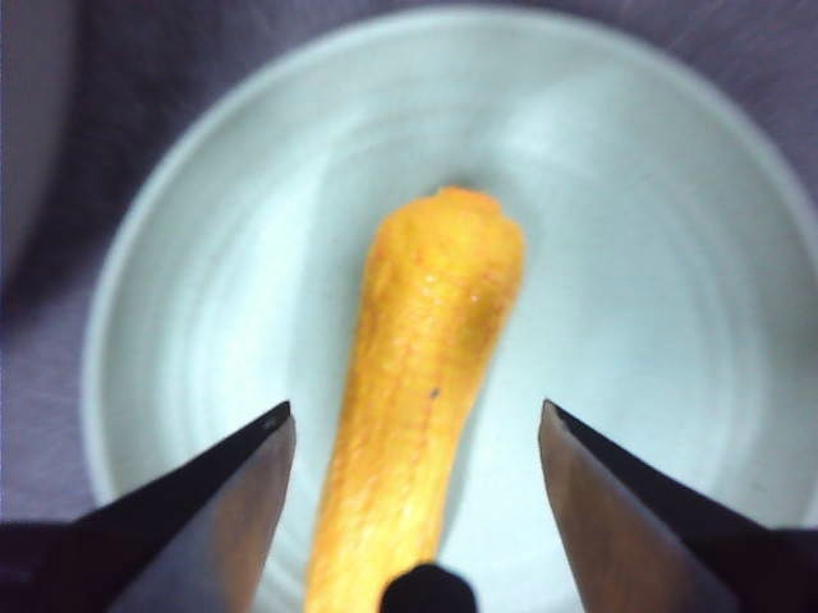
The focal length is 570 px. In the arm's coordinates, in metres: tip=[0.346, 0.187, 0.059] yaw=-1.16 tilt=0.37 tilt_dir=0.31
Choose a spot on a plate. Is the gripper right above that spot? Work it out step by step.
Plate: at (662, 322)
Spot straight below the gripper: (417, 411)
Offset right in the image ≈ 0.076 m
Offset up in the image ≈ 0.021 m
Image right, in the arm's axes = (cos(yaw), sin(yaw)) = (cos(-1.16), sin(-1.16)) = (0.399, -0.917)
Image up, in the arm's axes = (-sin(yaw), cos(yaw)) = (0.917, 0.399)
Move = offset right · image right + offset up · image up = 0.076 · (0.399, -0.917) + 0.021 · (0.917, 0.399) = (0.050, -0.061) m
Target = tip + move = (0.346, 0.187) + (0.050, -0.061) = (0.396, 0.126) m
Length of the move = √(0.050² + (-0.061)²) = 0.079 m
Lined up (within 0.02 m)? 0.079 ≥ 0.02, so no
